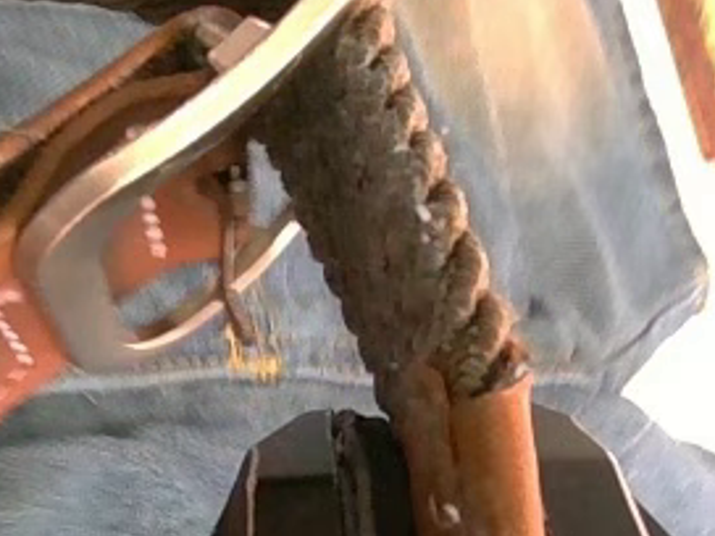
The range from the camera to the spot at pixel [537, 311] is 31 cm.
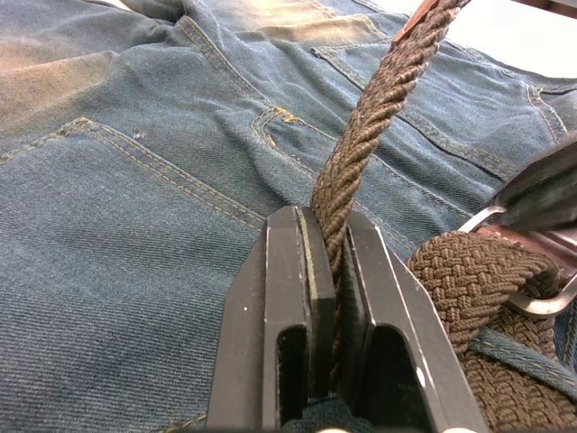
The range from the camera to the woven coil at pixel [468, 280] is 9 cm.
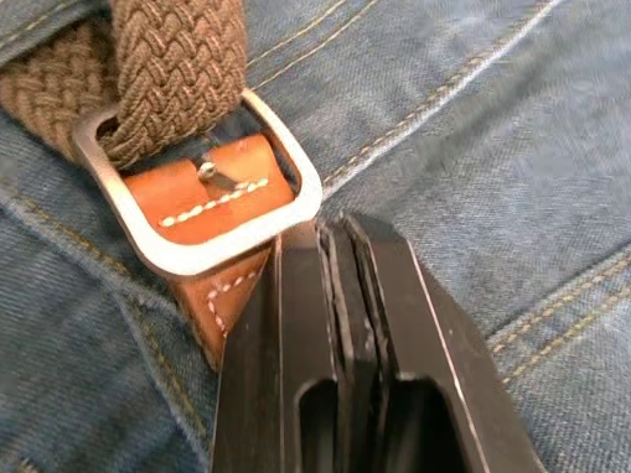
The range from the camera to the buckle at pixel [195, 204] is 10 cm.
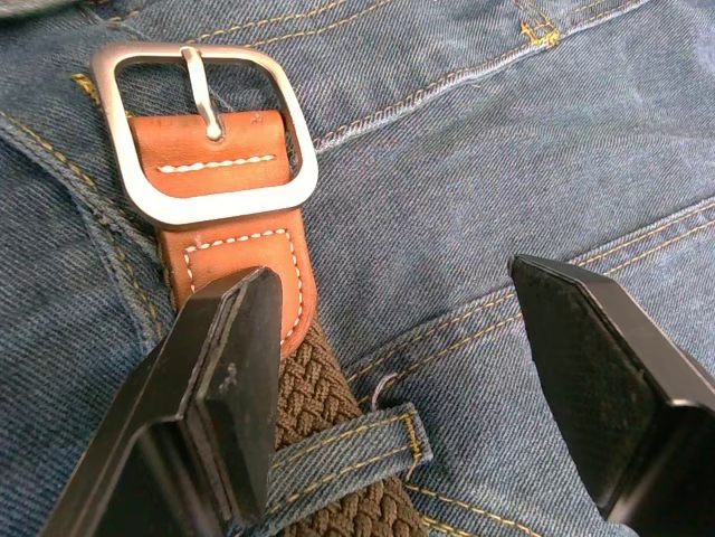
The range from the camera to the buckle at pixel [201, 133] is 10 cm.
